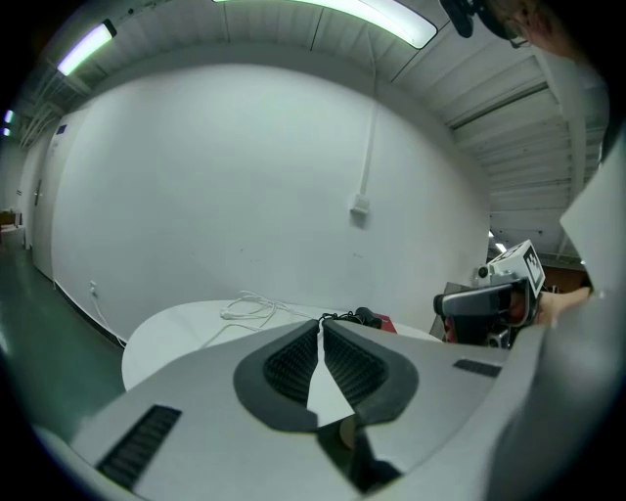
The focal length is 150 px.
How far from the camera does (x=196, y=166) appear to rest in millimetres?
567

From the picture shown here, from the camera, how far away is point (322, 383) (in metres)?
0.29

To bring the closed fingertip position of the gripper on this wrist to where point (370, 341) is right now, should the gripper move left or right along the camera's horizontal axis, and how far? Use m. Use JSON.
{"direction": "right", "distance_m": 0.024}

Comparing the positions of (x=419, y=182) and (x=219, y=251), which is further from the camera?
(x=419, y=182)

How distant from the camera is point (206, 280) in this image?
2.056 ft

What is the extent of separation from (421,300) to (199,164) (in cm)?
163.8

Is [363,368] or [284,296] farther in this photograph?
[284,296]

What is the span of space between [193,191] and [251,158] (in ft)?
1.10

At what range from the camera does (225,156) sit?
596 mm

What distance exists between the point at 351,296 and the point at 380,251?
300 millimetres

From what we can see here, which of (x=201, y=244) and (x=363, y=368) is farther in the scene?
(x=201, y=244)

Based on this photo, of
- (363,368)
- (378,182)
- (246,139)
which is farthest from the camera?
(378,182)

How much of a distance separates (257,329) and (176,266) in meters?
0.55

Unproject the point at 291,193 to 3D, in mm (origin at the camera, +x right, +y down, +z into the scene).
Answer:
(-108, -273, 682)

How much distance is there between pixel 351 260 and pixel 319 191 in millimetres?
399

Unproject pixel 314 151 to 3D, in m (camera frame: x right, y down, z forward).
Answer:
(0.001, -0.512, 0.683)

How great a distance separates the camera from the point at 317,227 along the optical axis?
0.72m

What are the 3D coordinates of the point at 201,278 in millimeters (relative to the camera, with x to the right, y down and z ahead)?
(-555, 143, 620)

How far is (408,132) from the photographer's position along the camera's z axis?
0.79 metres

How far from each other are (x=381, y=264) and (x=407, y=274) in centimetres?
23.4

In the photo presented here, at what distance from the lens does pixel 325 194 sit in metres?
0.72

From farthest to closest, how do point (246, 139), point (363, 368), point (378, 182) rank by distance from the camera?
point (378, 182)
point (246, 139)
point (363, 368)

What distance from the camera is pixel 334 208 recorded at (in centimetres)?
73.2

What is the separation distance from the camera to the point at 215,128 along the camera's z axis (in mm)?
562

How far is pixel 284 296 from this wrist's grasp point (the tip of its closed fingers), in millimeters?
652

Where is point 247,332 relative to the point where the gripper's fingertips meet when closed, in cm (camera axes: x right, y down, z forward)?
(-22.5, 21.8, 31.4)

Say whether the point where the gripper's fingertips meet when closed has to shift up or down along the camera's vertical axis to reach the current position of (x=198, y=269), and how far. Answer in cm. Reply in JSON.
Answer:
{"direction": "down", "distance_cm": 4.5}
